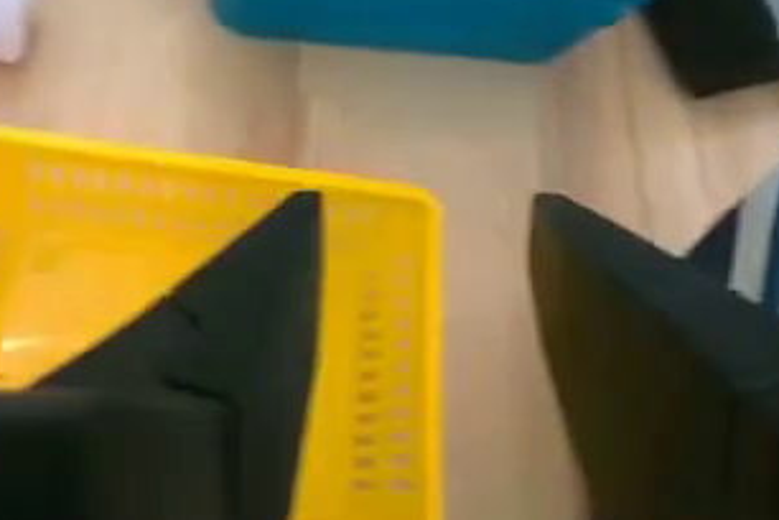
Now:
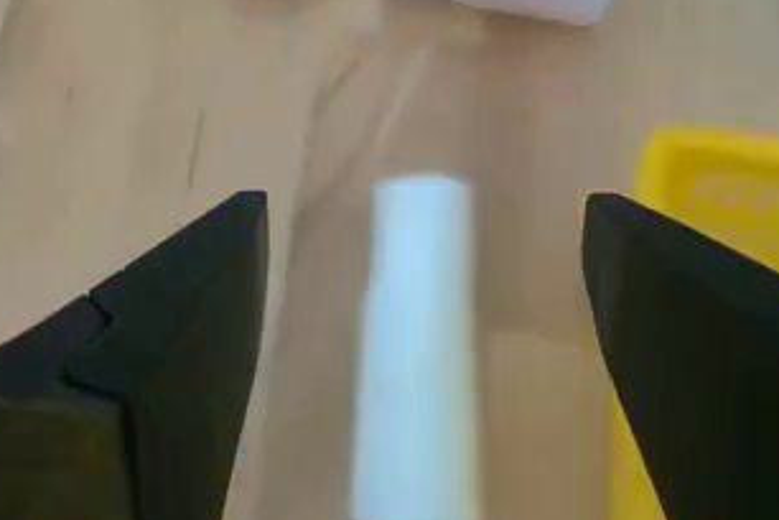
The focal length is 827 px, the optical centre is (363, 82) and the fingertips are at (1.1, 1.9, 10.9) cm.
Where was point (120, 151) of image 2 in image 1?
out of view
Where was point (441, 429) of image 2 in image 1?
out of view
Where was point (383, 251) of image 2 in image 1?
out of view
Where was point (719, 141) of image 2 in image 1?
[15, 133]
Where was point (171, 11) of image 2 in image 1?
out of view
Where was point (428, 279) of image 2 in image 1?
out of view
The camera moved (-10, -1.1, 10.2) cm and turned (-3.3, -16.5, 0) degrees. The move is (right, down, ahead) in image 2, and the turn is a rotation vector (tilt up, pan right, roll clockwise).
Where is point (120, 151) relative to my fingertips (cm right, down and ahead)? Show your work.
Match in image 1: out of view, so can't triangulate
Depth ≈ 22.1 cm
Right of the camera = (x - centre x) * depth / focal length = (120 - 363) * 22.1 / 827 = -6.5 cm
Down from the camera = (y - centre y) * depth / focal length = (151 - 82) * 22.1 / 827 = 1.8 cm
From the fingertips = (right, down, depth) - fingertips = (-6.5, 1.8, 22.1) - (1.1, 1.9, 10.9) = (-7.6, -0.1, 11.2) cm
Between the fingers? no
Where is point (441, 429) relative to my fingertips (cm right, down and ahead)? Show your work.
Match in image 1: out of view, so can't triangulate
Depth ≈ 17.8 cm
Right of the camera = (x - centre x) * depth / focal length = (441 - 363) * 17.8 / 827 = 1.7 cm
Down from the camera = (y - centre y) * depth / focal length = (429 - 82) * 17.8 / 827 = 7.5 cm
From the fingertips = (right, down, depth) - fingertips = (1.7, 7.5, 17.8) - (1.1, 1.9, 10.9) = (0.6, 5.6, 6.9) cm
Between the fingers? no
